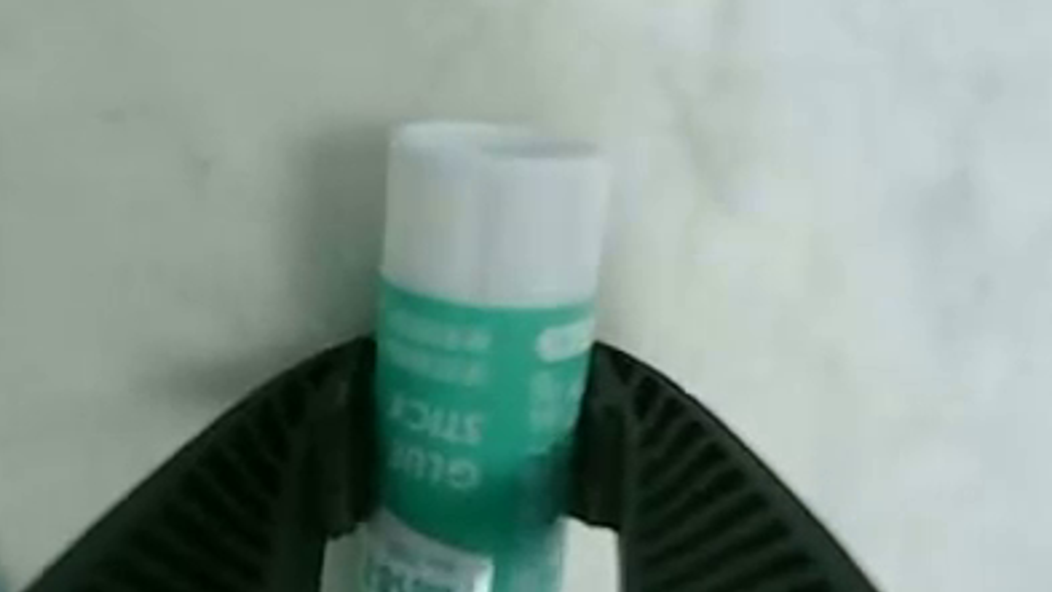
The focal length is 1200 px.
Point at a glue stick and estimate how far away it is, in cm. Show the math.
Pixel: (496, 253)
Endpoints: (378, 492), (562, 505)
Size in the image = √((562 − 378)² + (505 − 492)²) = 184 px
Real size ≈ 2.0 cm
Depth = focal length × real size ÷ size in the image = 1200 × 2.0 ÷ 184 = 13.0 cm
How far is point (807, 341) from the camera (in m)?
0.143
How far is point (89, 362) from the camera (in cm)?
13.4
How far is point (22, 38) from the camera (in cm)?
12.6
